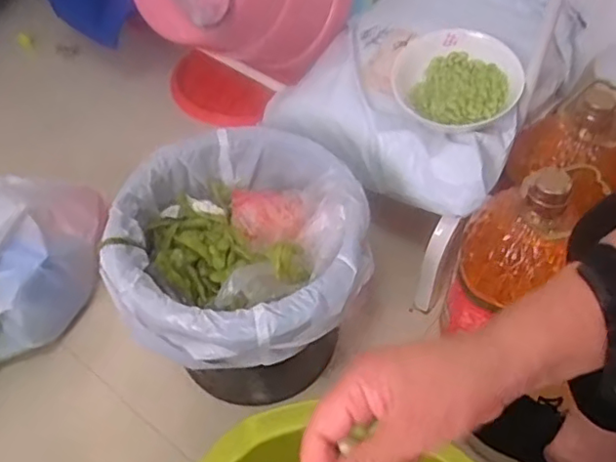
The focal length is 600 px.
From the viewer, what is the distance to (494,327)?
1.038 ft

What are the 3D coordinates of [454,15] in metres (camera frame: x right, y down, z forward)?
(0.292, -0.430, 1.174)

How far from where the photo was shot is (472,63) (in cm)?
88.1

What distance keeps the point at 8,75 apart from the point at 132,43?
279 mm

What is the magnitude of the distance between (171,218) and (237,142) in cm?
12.6

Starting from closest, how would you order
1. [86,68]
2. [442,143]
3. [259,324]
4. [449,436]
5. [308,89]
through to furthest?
[449,436], [259,324], [442,143], [308,89], [86,68]

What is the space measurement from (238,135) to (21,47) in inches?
33.05

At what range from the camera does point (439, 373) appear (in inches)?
12.14

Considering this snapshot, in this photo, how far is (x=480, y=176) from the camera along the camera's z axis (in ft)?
2.53

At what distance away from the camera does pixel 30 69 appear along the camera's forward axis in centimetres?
141.3

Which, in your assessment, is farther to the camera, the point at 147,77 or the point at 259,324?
the point at 147,77

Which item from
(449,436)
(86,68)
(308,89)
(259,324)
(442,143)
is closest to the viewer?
(449,436)

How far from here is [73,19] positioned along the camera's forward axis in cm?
118.6

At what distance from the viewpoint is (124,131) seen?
1.52 meters

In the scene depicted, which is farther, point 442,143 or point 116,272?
point 442,143

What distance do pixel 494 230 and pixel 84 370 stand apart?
0.61 meters

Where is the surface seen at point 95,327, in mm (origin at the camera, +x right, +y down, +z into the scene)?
(-301, 138, 908)

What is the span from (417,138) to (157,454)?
53.9 cm

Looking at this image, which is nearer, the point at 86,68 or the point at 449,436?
the point at 449,436

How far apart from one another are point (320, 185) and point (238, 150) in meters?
0.12

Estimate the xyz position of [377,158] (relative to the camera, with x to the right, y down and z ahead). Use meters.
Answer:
(0.097, -0.100, 0.834)

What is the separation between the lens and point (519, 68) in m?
0.84

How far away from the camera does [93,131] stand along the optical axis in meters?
1.51
